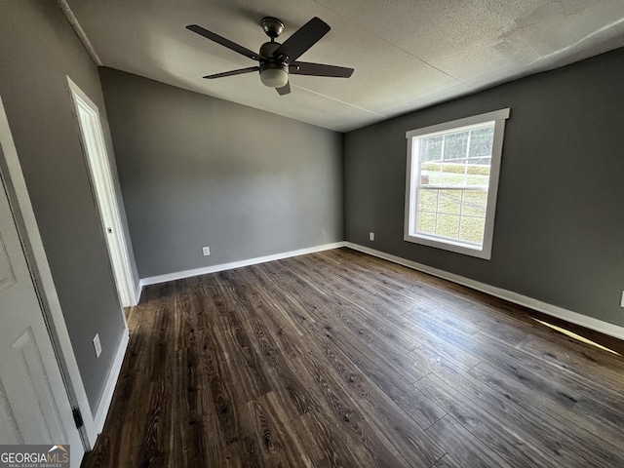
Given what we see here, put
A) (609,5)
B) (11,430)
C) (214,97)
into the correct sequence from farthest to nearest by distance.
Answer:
(214,97) → (609,5) → (11,430)

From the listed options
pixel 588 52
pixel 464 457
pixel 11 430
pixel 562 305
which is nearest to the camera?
pixel 11 430

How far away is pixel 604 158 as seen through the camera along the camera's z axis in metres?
1.87

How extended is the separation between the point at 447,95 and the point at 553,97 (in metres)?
0.92

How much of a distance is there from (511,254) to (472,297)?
0.60 metres

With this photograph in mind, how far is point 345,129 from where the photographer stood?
4.32 metres

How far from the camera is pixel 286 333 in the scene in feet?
6.99

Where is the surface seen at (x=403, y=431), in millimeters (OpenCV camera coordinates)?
(489, 1059, 1268)

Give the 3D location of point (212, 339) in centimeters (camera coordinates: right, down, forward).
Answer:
(-88, 93, 208)

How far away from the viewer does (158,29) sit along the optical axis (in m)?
1.96

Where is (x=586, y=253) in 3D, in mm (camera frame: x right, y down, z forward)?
(2359, 172, 2031)

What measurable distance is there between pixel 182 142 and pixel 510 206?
403 cm

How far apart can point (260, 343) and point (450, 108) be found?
333cm

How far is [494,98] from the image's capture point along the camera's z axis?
8.02 feet

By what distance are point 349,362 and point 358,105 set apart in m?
3.04

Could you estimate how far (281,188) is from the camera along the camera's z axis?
4.08 m

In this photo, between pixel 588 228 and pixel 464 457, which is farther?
pixel 588 228

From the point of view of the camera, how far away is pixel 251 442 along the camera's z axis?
1234 millimetres

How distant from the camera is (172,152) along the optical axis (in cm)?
320

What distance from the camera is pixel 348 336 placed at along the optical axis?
207cm

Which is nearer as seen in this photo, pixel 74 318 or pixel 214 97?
pixel 74 318

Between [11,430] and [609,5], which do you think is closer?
[11,430]

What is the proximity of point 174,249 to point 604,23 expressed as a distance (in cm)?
454
